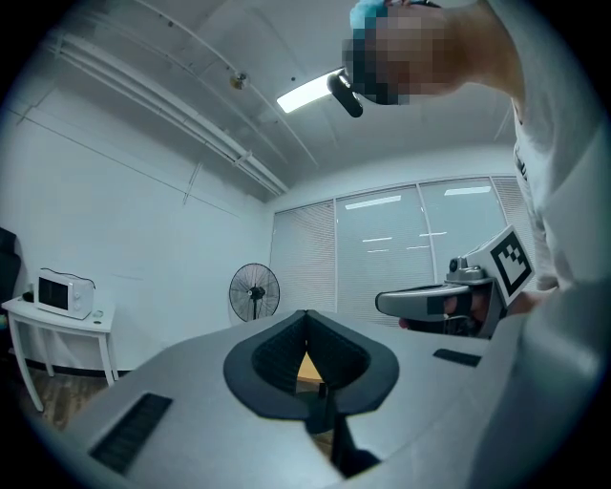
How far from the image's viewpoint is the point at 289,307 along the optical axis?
202.7 cm

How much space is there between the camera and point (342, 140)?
2.352 m

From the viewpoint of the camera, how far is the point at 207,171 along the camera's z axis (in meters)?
1.789

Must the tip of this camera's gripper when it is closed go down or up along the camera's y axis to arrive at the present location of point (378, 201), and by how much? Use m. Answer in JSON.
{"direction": "up", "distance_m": 0.608}

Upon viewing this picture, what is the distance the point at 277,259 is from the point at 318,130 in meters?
2.426

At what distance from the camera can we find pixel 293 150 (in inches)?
106.46

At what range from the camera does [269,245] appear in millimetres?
2488

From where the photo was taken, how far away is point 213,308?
5.538 feet

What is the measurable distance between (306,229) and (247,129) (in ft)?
6.916

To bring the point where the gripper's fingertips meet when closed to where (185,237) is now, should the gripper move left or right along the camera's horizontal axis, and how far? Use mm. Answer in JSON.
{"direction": "left", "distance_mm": 1525}

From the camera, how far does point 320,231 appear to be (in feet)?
6.870

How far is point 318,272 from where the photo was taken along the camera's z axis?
195.1 cm

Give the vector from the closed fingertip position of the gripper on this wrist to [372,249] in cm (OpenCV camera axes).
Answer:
(80.7, 3.1, 157.9)

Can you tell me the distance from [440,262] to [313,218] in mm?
1788

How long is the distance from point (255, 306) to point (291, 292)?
0.556 metres

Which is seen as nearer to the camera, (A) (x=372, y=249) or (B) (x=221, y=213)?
(A) (x=372, y=249)

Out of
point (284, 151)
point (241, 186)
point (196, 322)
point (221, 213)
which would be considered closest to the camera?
point (196, 322)

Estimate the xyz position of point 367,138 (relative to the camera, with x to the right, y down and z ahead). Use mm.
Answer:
(1064, -1843, 2116)

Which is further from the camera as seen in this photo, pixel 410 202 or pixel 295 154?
pixel 295 154

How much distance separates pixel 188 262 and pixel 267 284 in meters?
1.076

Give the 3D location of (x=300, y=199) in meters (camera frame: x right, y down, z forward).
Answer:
(-0.116, -0.766, 2.449)

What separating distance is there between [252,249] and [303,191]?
4.492 ft

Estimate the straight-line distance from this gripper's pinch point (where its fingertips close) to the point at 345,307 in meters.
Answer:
1.790

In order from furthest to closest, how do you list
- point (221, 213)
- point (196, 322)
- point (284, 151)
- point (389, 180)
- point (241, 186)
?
point (284, 151), point (241, 186), point (221, 213), point (389, 180), point (196, 322)

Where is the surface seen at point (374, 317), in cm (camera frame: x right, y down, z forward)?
(78.9, 87.1, 147.8)

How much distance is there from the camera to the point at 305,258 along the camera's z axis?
6.923ft

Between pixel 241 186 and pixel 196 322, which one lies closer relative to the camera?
pixel 196 322
